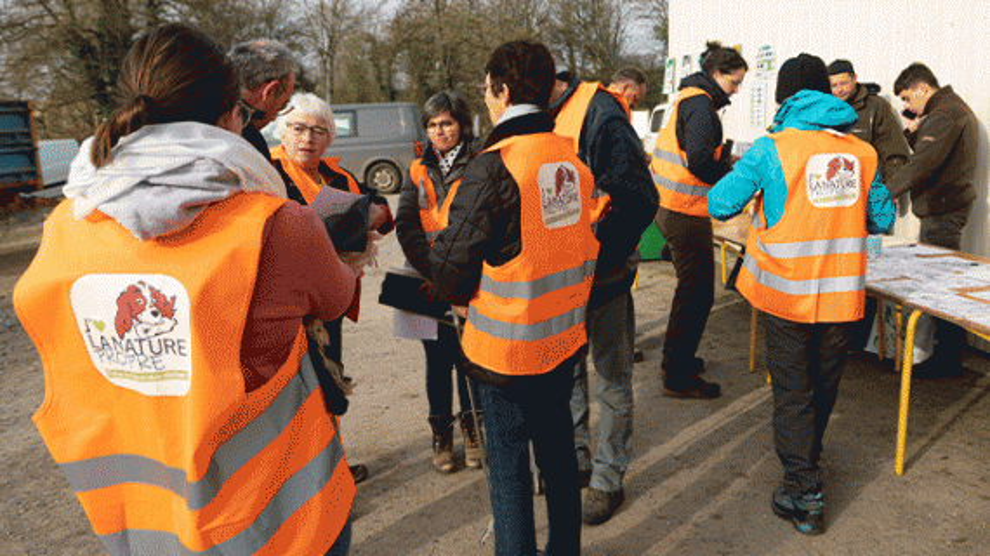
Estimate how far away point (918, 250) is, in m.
4.039
